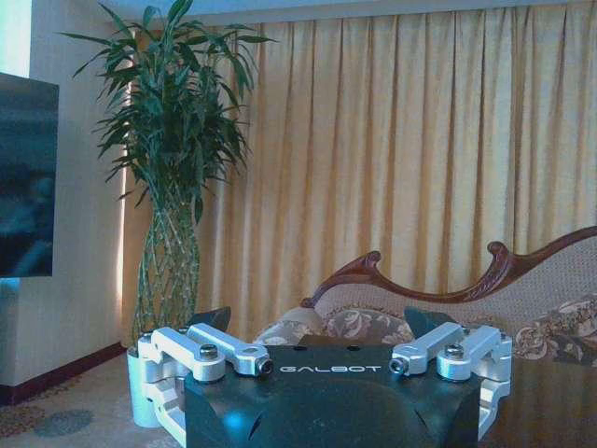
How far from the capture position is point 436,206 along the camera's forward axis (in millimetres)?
2226

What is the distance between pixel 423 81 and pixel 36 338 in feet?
8.86

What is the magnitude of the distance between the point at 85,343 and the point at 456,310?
7.367 feet

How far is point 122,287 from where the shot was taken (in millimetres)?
2643

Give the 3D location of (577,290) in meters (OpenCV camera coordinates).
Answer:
(1.157, 0.260, 1.522)

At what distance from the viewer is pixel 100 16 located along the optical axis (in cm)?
232.8

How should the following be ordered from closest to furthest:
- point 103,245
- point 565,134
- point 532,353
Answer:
point 532,353 → point 565,134 → point 103,245

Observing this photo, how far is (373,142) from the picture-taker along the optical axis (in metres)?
2.31

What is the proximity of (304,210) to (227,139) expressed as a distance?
0.76 m

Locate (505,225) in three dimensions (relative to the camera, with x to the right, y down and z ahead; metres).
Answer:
(1.179, -0.018, 2.107)

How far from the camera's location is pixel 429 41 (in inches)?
88.44

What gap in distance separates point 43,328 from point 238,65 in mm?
1837

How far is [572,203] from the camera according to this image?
210.9cm

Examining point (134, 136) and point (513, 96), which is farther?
point (513, 96)

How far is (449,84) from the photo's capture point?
2.22m

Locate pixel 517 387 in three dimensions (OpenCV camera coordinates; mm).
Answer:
(280, 206, 471)

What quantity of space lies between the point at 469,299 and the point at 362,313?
54.3 cm

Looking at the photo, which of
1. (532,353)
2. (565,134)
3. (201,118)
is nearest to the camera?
(532,353)

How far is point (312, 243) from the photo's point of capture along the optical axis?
2400 mm

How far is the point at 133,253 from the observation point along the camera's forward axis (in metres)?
2.62

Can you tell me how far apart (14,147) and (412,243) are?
7.019 ft

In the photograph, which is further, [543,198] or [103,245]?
[103,245]
